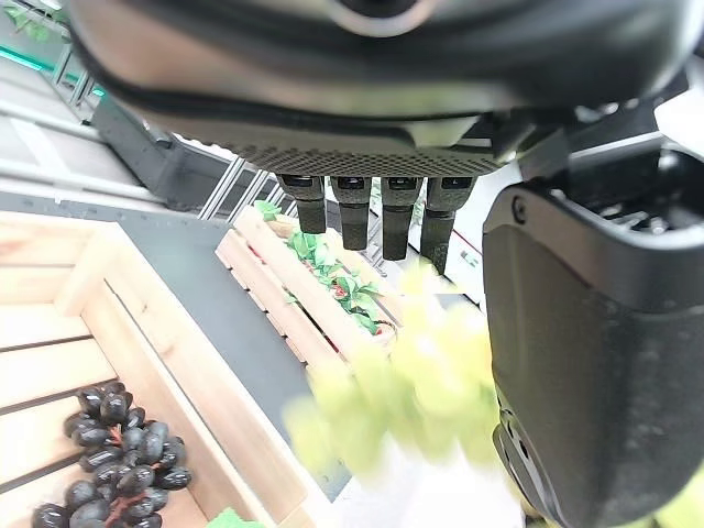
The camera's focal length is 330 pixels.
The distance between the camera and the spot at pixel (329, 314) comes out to 61.9 cm.
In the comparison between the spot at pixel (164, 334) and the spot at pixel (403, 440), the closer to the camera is the spot at pixel (403, 440).
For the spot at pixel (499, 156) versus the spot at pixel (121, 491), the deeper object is the spot at pixel (121, 491).
